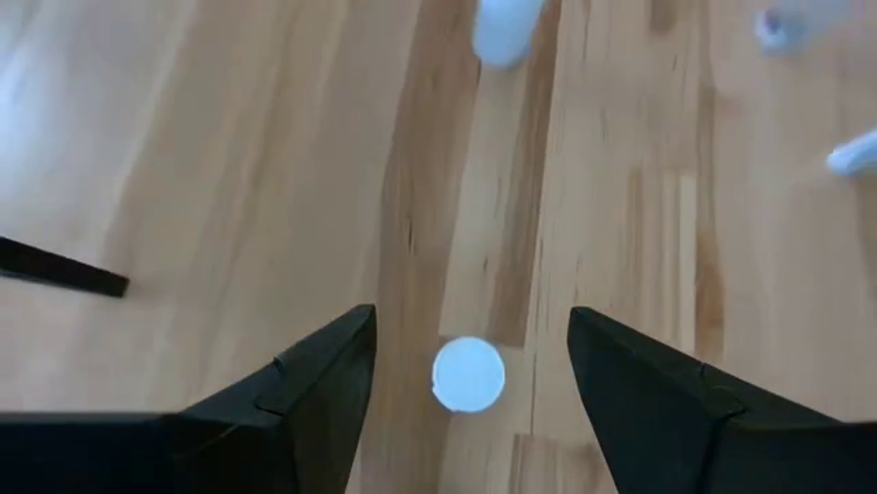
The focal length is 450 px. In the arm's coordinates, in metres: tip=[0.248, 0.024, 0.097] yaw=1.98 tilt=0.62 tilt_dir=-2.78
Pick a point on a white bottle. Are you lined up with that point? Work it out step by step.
White bottle: pixel (500, 40)
Going straight down, the gripper lands at: (455, 352)
Offset right in the picture ≈ 0.026 m
Offset up in the picture ≈ 0.166 m
Picture right, in the arm's axes = (cos(yaw), sin(yaw)) = (cos(1.98), sin(1.98)) = (-0.398, 0.917)
Picture up, in the arm's axes = (-sin(yaw), cos(yaw)) = (-0.917, -0.398)
Move = offset right × picture right + offset up × picture up = 0.026 × (-0.398, 0.917) + 0.166 × (-0.917, -0.398) = (-0.163, -0.042) m
Target = tip + move = (0.248, 0.024) + (-0.163, -0.042) = (0.085, -0.018) m
Distance to move = √((-0.163)² + (-0.042)²) = 0.168 m
Lined up (within 0.02 m)? 0.168 ≥ 0.02, so no
